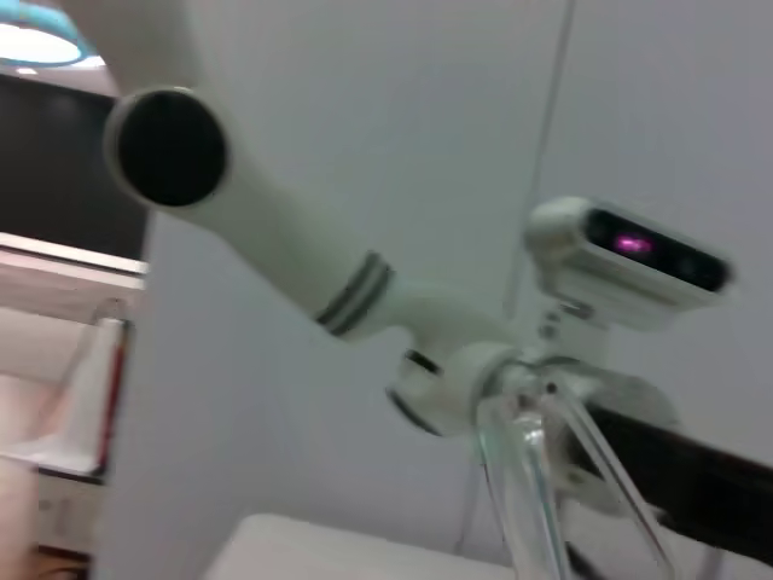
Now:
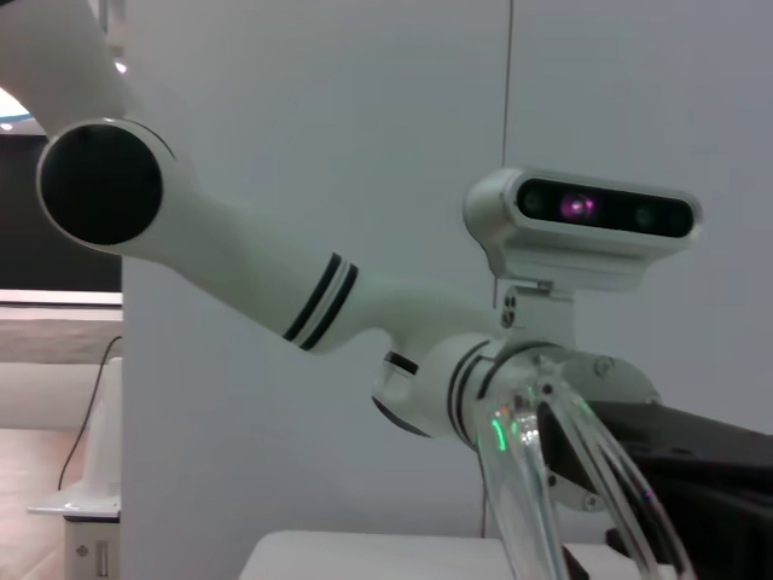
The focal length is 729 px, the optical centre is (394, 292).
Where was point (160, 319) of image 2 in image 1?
[180, 289]
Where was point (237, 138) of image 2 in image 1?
[285, 126]
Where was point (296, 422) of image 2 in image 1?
[297, 410]
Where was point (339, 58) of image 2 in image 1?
[397, 66]
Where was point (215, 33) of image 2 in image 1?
[280, 22]
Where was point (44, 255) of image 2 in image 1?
[45, 205]
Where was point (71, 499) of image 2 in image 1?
[41, 451]
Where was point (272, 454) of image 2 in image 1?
[268, 438]
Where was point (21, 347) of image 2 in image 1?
[9, 293]
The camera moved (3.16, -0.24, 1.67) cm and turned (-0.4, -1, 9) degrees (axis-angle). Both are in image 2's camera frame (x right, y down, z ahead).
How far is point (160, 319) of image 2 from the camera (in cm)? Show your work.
Match in image 1: (180, 289)
Lens distortion: small
With the camera's turn undone = (180, 289) rotated by (0.4, 1, -9) degrees = (195, 316)
Disparity in x = 195 − 160 = 35 px
Pixels from centre = 195 − 394 = -199 px
Depth = (focal length × move right − pixels from centre × move ahead) / disparity = (729 × 3.16 − (-199) × 1.67) / 35 = (2303.64 − (-332.33)) / 35 = 2635.97 / 35 = 75.3 cm
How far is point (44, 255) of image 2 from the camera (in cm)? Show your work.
Match in image 1: (45, 205)
Lens distortion: small
With the camera's turn undone = (45, 205) rotated by (0.4, 1, -9) degrees = (51, 255)
Disparity in x = 51 − 44 = 7 px, too small to triangulate
Depth by eye ≈ 423.3 cm
